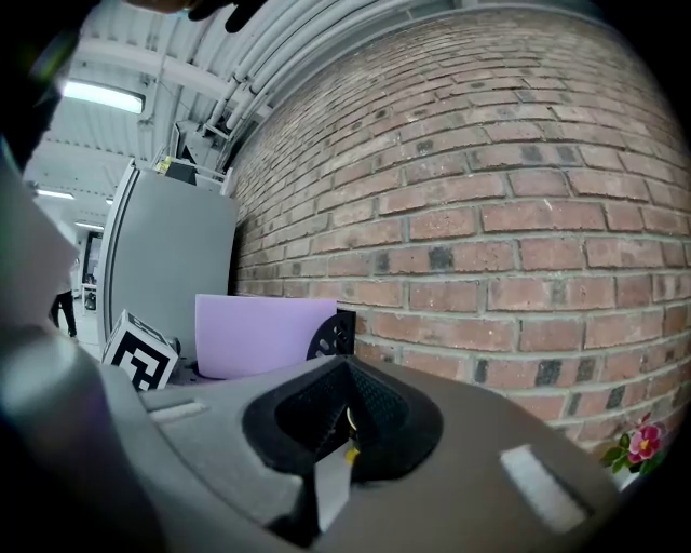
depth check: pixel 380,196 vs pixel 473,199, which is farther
pixel 380,196
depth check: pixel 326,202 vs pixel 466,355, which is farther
pixel 326,202
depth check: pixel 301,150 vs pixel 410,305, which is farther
pixel 301,150
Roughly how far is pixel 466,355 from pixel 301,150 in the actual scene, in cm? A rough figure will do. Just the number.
78
